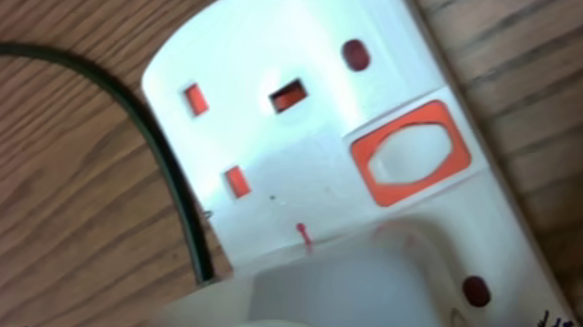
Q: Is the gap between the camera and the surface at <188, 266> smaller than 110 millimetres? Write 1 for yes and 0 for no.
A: 0
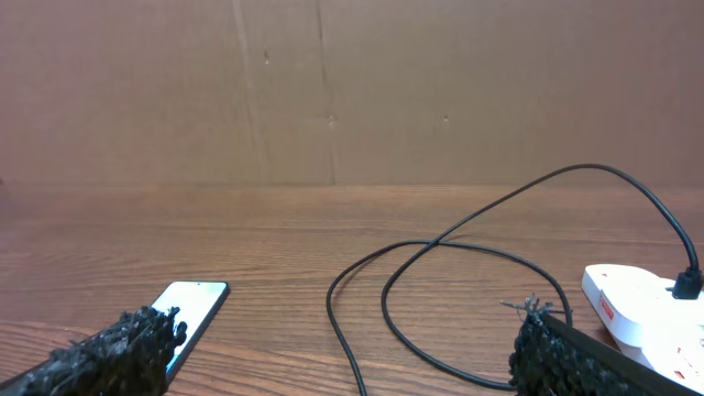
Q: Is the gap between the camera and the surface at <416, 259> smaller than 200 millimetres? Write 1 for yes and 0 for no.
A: 0
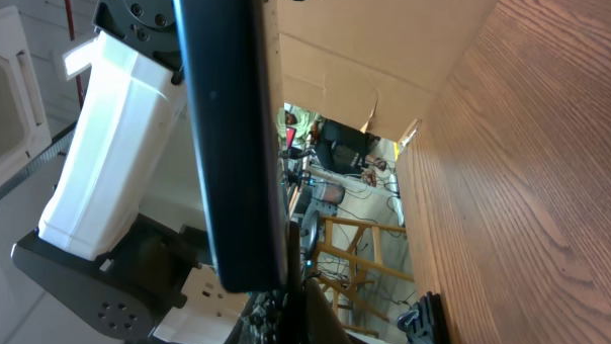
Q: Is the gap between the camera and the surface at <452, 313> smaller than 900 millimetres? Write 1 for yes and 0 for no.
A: 1
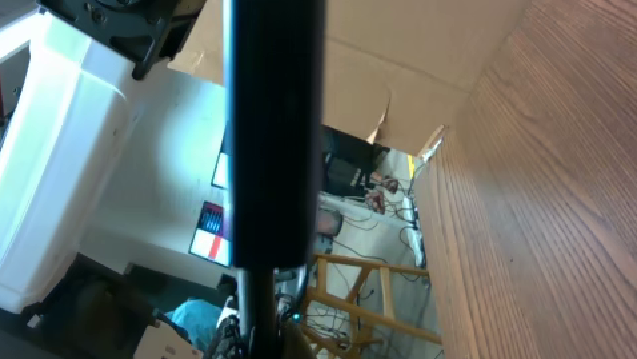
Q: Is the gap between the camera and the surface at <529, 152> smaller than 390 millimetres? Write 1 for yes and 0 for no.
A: 0
